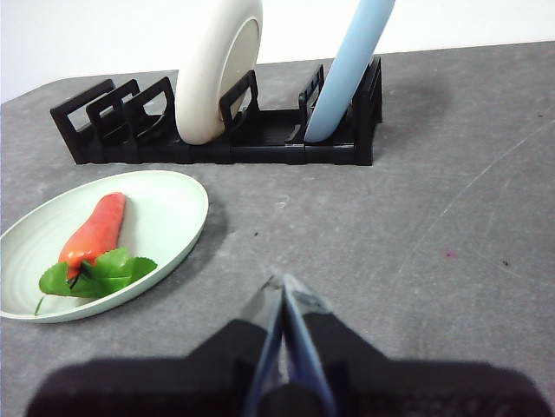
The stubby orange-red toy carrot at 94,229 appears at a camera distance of 33.2cm.
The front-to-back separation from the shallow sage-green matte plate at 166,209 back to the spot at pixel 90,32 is 47.7cm.
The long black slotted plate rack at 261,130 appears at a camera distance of 51.5cm.
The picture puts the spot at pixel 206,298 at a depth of 29.6cm.
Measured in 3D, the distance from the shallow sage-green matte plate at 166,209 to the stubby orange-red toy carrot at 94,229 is 7.8cm.
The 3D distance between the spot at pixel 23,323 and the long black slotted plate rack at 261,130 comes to 33.3cm.
